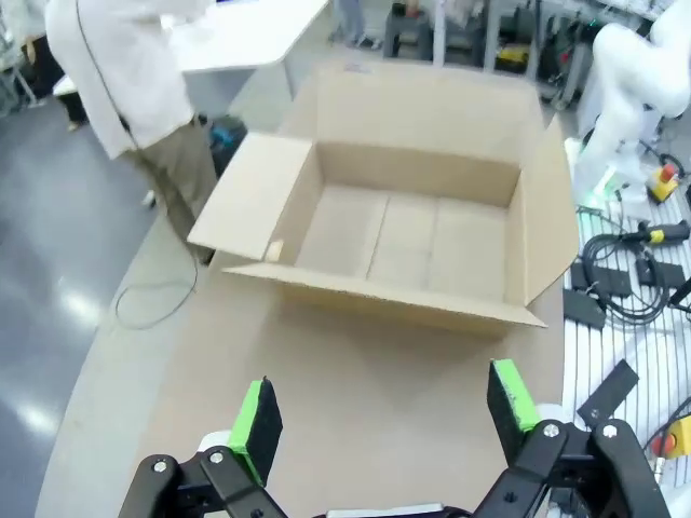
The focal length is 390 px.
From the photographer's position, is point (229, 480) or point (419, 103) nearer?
point (229, 480)

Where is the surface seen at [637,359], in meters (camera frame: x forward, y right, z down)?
(0.616, 0.596, 0.195)

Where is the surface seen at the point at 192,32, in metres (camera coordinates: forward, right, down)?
(1.266, -0.587, -0.900)

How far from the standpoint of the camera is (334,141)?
0.63 m

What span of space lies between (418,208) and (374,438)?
1.287ft

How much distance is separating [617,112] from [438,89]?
45.9 cm

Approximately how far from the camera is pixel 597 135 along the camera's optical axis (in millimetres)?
742

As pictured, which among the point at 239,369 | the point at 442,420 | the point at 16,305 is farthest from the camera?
the point at 16,305

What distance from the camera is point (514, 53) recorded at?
7.140 ft

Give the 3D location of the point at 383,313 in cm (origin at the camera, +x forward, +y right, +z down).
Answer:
(56.4, 5.9, 7.3)

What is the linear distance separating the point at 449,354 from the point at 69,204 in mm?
2499

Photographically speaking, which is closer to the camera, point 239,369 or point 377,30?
point 239,369

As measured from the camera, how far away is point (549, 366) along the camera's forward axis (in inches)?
19.94

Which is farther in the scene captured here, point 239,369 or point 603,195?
point 603,195

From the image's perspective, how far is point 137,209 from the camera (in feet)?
6.44

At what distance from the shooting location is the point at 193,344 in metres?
0.58

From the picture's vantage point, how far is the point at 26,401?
138.8cm

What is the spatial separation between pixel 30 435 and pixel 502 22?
3.78 m

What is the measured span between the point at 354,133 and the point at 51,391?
5.939 ft

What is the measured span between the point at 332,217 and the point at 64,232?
209.2cm

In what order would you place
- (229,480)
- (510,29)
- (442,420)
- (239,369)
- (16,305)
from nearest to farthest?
(229,480) → (442,420) → (239,369) → (16,305) → (510,29)

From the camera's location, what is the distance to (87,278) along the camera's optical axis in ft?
5.73

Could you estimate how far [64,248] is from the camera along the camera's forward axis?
1875 mm
